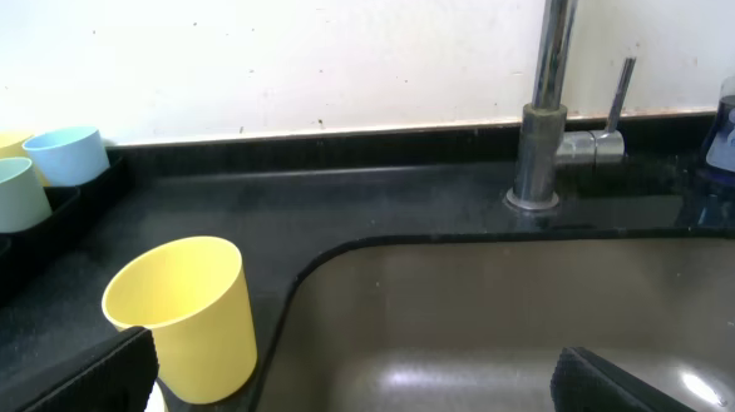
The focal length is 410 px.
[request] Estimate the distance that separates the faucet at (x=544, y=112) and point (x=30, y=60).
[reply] about 0.568 m
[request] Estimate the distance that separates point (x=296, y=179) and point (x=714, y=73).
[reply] about 0.457 m
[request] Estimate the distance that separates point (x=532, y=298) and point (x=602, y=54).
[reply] about 0.283 m
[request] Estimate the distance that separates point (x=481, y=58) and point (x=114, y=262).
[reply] about 0.419 m
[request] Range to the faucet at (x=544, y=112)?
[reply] about 0.356 m
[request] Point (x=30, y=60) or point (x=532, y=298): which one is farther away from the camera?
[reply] point (x=30, y=60)
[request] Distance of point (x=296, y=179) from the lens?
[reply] about 0.467 m
